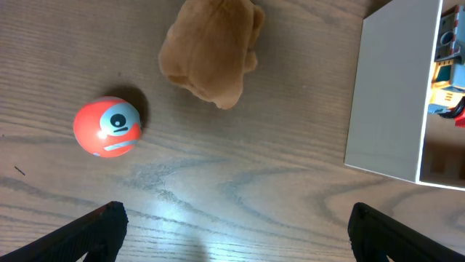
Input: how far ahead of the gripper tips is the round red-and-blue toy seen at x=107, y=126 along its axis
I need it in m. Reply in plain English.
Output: The approach depth from the fingertips to the round red-and-blue toy seen at x=107, y=126 is about 0.117 m.
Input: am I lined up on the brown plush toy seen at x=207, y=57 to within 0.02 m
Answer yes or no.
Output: No.
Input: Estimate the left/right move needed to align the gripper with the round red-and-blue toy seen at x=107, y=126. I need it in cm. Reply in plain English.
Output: I need to move sideways to line up with the round red-and-blue toy seen at x=107, y=126, and the move is 11.2 cm left.
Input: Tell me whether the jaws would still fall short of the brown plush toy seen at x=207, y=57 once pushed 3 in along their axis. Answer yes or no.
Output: Yes.
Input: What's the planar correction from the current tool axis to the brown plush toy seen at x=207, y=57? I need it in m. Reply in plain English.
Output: In gripper coordinates, pointing the fingers straight at the brown plush toy seen at x=207, y=57 calls for a shift of 0.023 m left and 0.040 m up.
